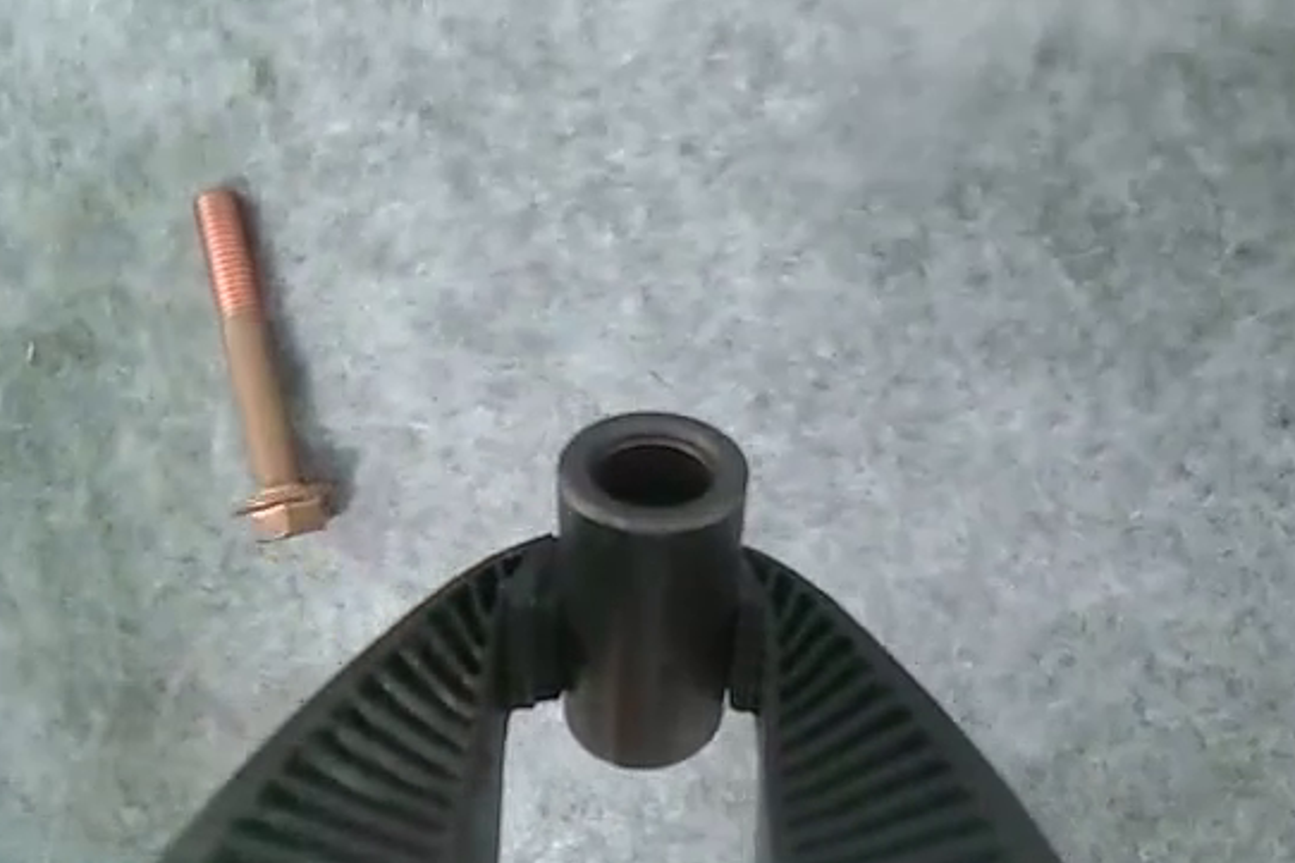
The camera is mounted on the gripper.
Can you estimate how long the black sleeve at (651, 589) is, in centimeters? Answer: roughly 4.3 centimeters
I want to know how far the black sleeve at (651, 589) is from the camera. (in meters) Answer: roughly 0.111 meters
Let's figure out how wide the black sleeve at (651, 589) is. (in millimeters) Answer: roughly 20 millimeters
